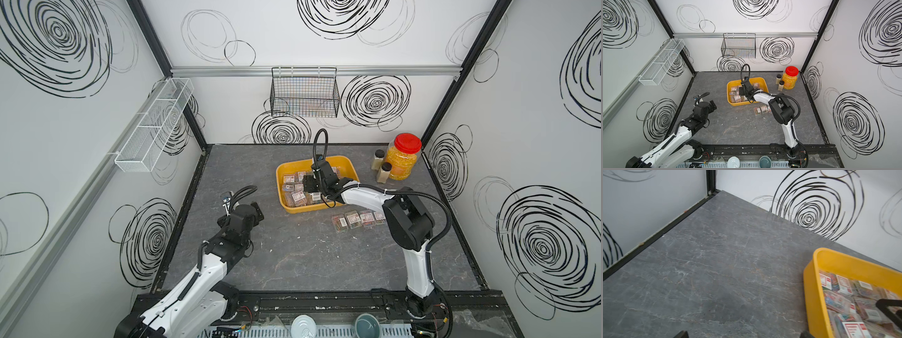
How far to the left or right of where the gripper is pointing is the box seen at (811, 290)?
5.8 in to the right.
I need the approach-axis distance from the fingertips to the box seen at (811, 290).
5.7 in.
